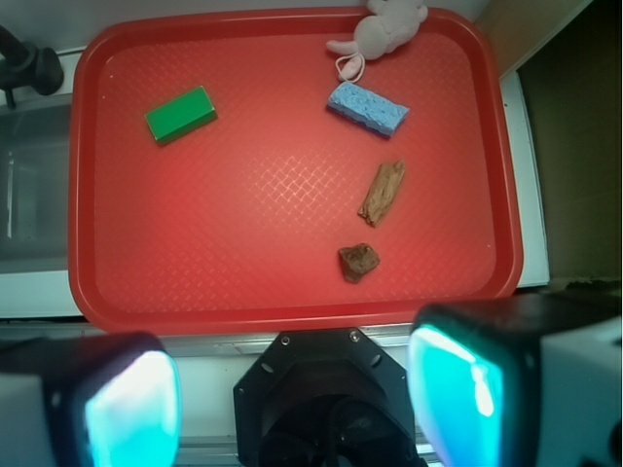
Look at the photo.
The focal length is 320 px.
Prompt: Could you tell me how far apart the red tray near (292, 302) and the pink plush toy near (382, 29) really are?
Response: 10 in

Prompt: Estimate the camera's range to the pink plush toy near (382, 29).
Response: 11 in

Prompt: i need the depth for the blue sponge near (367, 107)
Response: 11 in

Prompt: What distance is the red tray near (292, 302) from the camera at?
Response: 12 in

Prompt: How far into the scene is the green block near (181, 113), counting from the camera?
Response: 12 in

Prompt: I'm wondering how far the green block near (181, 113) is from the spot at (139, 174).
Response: 3 in

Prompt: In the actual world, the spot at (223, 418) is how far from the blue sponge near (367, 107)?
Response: 12 in

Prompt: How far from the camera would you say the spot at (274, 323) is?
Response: 11 in

